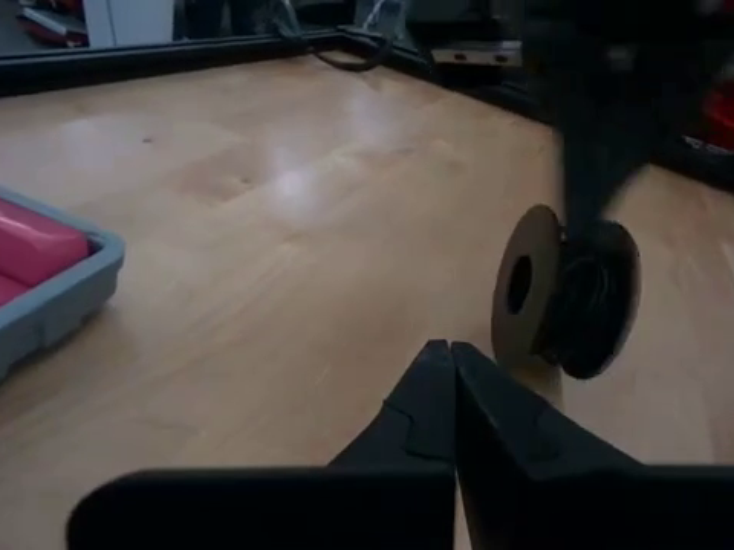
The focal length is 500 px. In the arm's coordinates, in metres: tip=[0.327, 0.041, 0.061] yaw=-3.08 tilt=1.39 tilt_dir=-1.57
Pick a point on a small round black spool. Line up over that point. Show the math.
Small round black spool: pixel (566, 291)
Spot straight below the gripper: (377, 538)
Offset right in the image ≈ 0.048 m
Offset up in the image ≈ 0.060 m
Image right, in the arm's axes = (cos(yaw), sin(yaw)) = (cos(-3.08), sin(-3.08)) = (-0.998, -0.062)
Image up, in the arm's axes = (-sin(yaw), cos(yaw)) = (0.062, -0.998)
Move = offset right × image right + offset up × image up = 0.048 × (-0.998, -0.062) + 0.060 × (0.062, -0.998) = (-0.044, -0.063) m
Goal = tip + move = (0.327, 0.041) + (-0.044, -0.063) = (0.283, -0.022) m
Distance to move = √((-0.044)² + (-0.063)²) = 0.077 m
Lined up before moving (within 0.02 m)? 0.077 ≥ 0.02, so no
